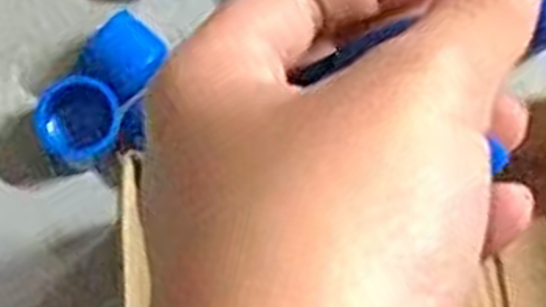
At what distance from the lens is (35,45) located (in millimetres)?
548

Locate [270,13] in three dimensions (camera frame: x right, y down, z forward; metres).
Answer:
(0.000, -0.026, 0.207)

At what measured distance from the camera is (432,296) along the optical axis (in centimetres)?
14.9

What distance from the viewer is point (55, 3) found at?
1.816 ft

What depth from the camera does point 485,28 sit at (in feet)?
0.587

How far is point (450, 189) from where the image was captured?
0.511 feet

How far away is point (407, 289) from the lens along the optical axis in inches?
5.75

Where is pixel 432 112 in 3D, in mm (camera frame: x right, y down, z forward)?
(22, -6, 160)

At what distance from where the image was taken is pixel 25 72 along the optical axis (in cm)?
54.4

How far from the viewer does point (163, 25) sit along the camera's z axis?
56.1 cm

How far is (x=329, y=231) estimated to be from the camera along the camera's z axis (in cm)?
14.6
